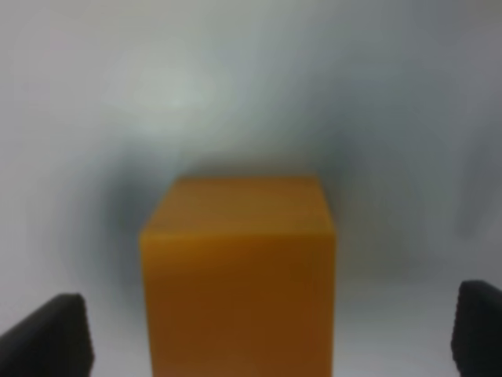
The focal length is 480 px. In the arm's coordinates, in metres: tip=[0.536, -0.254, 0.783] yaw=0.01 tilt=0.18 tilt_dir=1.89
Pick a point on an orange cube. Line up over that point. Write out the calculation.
Orange cube: pixel (239, 260)
Going straight down, the gripper lands at: (262, 308)
Offset right in the picture ~ -0.005 m
Offset up in the picture ~ 0.015 m
Picture right, in the arm's axes = (cos(yaw), sin(yaw)) = (cos(0.01), sin(0.01)) = (1.000, 0.010)
Picture up, in the arm's axes = (-sin(yaw), cos(yaw)) = (-0.010, 1.000)
Move = offset right * picture right + offset up * picture up = -0.005 * (1.000, 0.010) + 0.015 * (-0.010, 1.000) = (-0.005, 0.015) m
Goal = tip + move = (0.536, -0.254) + (-0.005, 0.015) = (0.531, -0.239) m
Distance to move = sqrt((-0.005)**2 + 0.015**2) = 0.016 m
Already lined up (within 0.02 m)? 0.016 < 0.02, so yes
